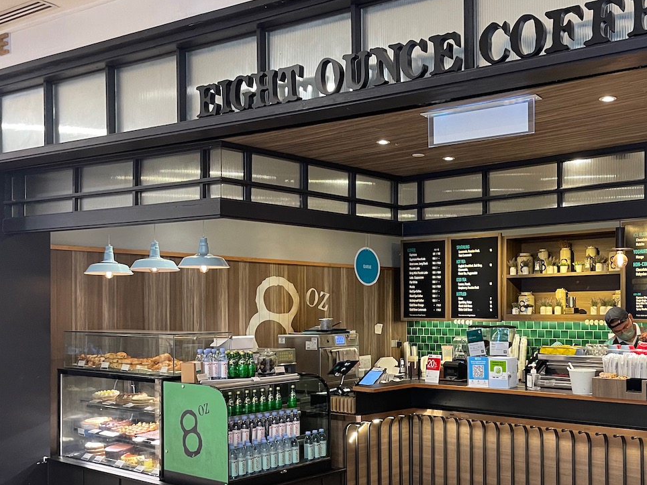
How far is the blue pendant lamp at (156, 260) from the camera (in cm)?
598.8
